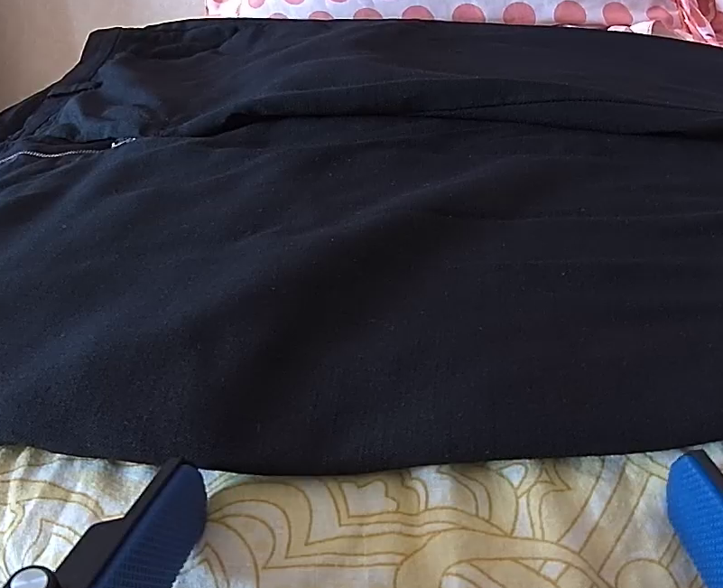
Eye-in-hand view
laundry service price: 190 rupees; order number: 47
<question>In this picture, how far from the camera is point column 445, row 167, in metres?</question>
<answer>Around 0.217 meters.</answer>
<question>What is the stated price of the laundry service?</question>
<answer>190 rupees</answer>
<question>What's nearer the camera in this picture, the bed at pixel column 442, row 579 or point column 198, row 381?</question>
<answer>The bed at pixel column 442, row 579.</answer>
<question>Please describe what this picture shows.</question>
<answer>A black garment, apparently a pair of trousers, lies on a yellow and white patterned cloth between two blue gripper fingers, with a pink and white spotted fabric behind it.</answer>
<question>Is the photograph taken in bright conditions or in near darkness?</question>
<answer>In bright conditions</answer>
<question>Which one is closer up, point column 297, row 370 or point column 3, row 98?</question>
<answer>Point column 297, row 370.</answer>
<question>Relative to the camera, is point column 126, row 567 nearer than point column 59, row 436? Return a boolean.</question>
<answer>True</answer>
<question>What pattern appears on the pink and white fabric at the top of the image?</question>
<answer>Polka dots</answer>
